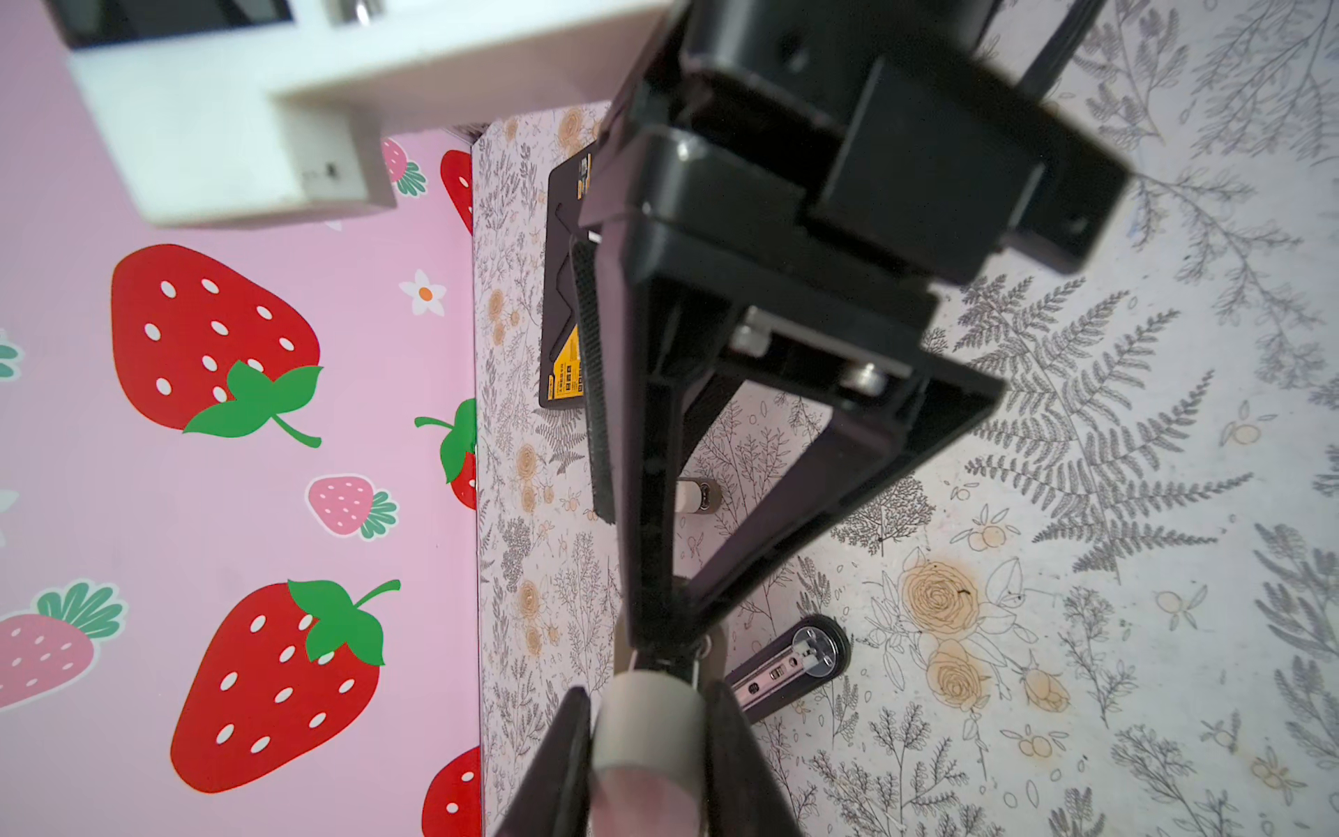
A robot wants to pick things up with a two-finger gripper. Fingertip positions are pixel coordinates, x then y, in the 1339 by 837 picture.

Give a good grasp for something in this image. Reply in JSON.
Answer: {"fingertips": [[766, 628], [813, 712]]}

